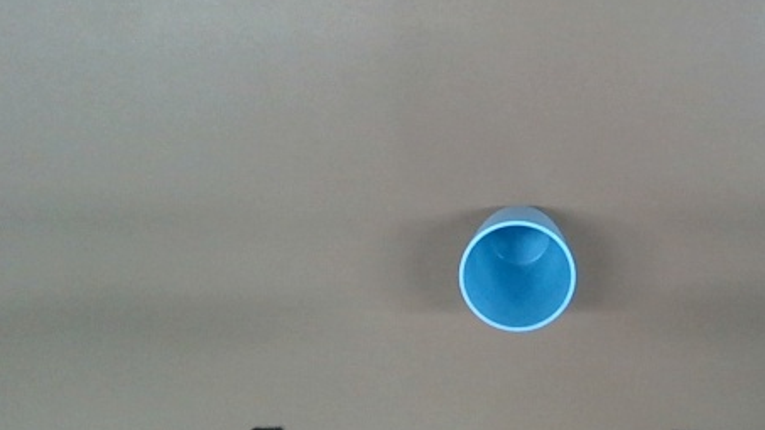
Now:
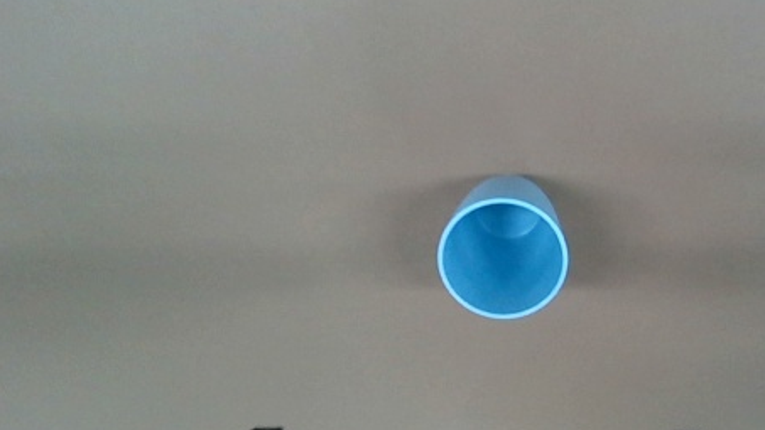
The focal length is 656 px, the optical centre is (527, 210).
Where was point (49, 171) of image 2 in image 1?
[104, 203]
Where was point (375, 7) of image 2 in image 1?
[402, 57]
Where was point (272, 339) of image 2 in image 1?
[299, 361]
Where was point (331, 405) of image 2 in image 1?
[352, 425]
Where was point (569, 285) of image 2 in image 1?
[576, 305]
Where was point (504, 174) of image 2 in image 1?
[515, 205]
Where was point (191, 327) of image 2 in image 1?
[224, 350]
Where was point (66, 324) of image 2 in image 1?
[108, 347]
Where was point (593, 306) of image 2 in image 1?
[597, 327]
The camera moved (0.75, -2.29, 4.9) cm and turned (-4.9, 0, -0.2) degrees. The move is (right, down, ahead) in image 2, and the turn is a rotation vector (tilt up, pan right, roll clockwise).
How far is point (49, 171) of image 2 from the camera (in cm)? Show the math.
Same point in image 1: (104, 203)
Lens distortion: small
Corrected for the turn = (104, 203) rotated by (4.9, 0, 0.2) degrees = (102, 145)
Disparity in x = 102 - 49 = 53 px
Pixels from centre = 102 - 527 = -425 px
Depth = (focal length * move right - pixels from centre * move ahead) / disparity = (656 * 0.75 - (-425) * 4.9) / 53 = (492 - (-2082.5)) / 53 = 2574.5 / 53 = 48.6 cm
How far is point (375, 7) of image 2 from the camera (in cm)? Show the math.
Same point in image 1: (402, 57)
Lens distortion: small
Corrected for the turn = (402, 57) rotated by (4.9, 0, 0.2) degrees = (400, -4)
Disparity in x = 400 - 375 = 25 px
Pixels from centre = 400 - 527 = -127 px
Depth = (focal length * move right - pixels from centre * move ahead) / disparity = (656 * 0.75 - (-127) * 4.9) / 25 = (492 - (-622.3)) / 25 = 1114.3 / 25 = 44.6 cm
